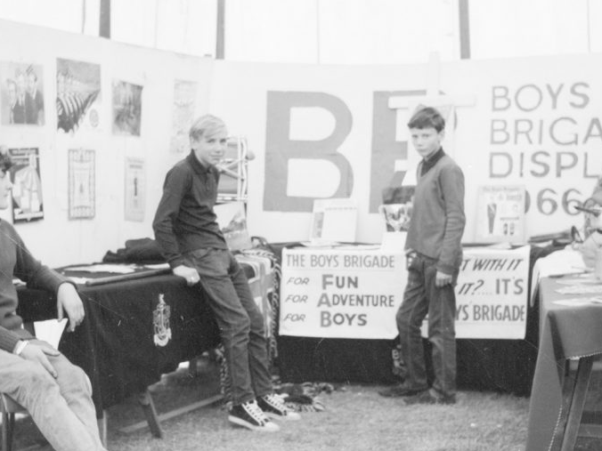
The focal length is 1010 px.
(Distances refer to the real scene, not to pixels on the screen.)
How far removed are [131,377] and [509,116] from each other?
10.3 feet

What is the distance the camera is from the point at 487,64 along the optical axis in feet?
21.3

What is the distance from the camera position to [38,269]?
4229 mm

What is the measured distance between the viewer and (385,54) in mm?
6888

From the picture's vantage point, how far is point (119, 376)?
4492mm

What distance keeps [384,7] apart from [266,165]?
135cm

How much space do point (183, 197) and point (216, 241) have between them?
0.31 m

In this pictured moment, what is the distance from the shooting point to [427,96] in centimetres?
651

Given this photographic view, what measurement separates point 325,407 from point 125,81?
215cm

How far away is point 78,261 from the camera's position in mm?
5392

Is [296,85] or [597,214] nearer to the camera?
[597,214]

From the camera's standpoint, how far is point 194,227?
514cm

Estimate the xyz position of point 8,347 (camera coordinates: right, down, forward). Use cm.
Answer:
(-110, 46, 376)

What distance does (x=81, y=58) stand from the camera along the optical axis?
211 inches

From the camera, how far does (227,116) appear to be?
670cm

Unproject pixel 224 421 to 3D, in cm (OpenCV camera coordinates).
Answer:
(-39, 101, 519)

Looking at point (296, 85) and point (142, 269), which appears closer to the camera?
point (142, 269)

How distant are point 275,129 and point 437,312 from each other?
6.17 feet

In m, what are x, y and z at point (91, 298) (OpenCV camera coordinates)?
(-0.91, 0.32, 4.34)

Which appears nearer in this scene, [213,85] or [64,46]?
[64,46]

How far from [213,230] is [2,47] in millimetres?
1375
